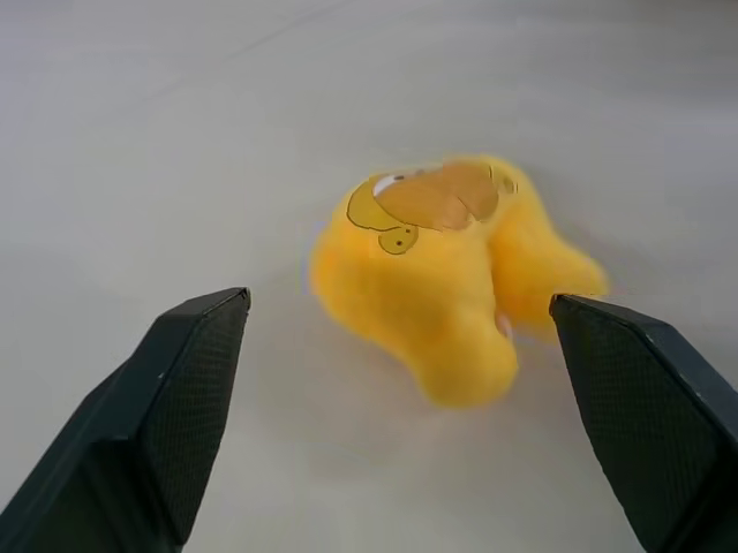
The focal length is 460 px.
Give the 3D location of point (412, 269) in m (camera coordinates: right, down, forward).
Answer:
(0.013, -0.003, 0.132)

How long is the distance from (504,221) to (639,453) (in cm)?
9.9

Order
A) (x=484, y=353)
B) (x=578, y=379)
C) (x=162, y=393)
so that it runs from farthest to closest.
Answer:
(x=484, y=353), (x=578, y=379), (x=162, y=393)

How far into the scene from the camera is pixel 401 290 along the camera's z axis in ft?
0.438

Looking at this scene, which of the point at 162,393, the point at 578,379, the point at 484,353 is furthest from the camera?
the point at 484,353

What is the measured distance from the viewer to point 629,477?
0.075m

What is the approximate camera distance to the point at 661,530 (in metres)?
0.067

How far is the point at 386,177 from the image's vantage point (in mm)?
162

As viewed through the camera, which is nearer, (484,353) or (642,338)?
(642,338)

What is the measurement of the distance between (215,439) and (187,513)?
0.014 m

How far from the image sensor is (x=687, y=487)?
6.2 centimetres

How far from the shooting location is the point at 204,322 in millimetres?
77

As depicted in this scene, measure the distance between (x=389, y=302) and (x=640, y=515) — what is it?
3.22 inches

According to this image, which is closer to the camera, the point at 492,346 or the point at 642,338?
the point at 642,338

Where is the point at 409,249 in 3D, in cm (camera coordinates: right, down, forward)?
(1.2, -0.9, 13.5)

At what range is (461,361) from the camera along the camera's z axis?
0.436 ft

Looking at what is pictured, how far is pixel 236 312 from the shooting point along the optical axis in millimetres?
98

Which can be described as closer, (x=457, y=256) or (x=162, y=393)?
(x=162, y=393)

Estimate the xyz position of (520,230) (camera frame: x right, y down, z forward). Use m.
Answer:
(0.055, -0.017, 0.164)

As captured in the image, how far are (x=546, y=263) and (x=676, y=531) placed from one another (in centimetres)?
10.5

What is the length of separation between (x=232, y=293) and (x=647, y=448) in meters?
0.083

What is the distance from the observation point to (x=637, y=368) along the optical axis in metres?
0.073
